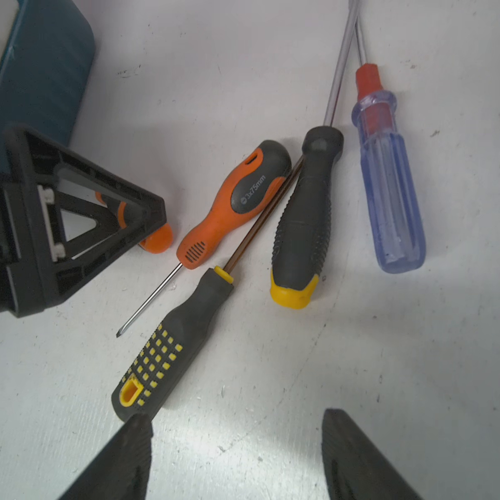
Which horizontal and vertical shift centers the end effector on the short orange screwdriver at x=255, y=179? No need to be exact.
Right: 1 in; up: 2 in
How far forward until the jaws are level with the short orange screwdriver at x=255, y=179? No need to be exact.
4 in
